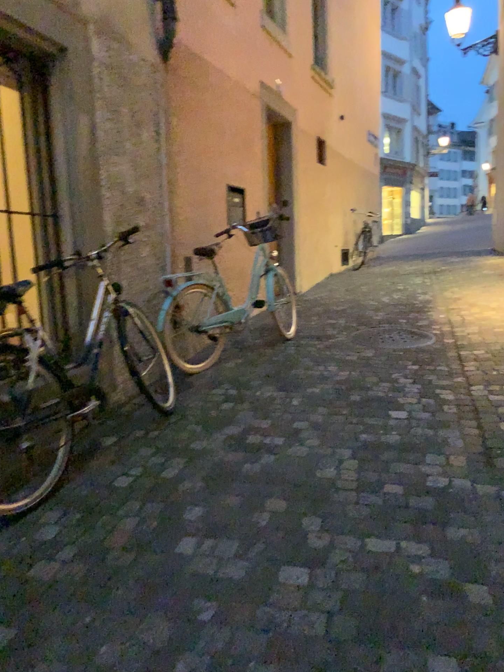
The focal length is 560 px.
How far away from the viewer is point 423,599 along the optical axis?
1.69m

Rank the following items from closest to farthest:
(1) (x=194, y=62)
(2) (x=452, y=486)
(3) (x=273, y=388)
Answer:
(2) (x=452, y=486), (3) (x=273, y=388), (1) (x=194, y=62)

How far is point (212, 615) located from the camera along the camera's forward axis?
169 cm

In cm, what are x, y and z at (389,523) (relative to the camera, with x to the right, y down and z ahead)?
(51, 70, 209)

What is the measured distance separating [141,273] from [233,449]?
1.52m

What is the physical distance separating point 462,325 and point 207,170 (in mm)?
2591

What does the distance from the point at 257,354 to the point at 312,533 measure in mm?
2404

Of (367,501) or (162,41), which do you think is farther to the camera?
(162,41)

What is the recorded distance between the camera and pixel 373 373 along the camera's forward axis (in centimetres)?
380

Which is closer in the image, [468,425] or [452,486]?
[452,486]

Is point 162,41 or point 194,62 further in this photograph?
point 194,62

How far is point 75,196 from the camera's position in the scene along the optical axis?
10.1 feet

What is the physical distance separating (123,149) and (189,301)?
1156mm

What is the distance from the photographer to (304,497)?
2.31 m

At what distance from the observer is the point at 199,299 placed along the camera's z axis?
411 centimetres

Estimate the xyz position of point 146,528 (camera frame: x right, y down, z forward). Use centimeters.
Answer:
(-41, 74, 216)

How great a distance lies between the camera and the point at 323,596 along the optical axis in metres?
1.73

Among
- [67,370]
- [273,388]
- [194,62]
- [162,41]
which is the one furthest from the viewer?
[194,62]

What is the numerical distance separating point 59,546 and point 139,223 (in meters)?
2.22

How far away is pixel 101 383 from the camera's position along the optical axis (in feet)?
10.9

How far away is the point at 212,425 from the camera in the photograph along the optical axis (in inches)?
120

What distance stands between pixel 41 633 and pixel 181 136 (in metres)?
3.57

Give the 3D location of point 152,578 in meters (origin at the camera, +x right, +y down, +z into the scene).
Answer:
(-0.33, 0.81, 1.87)
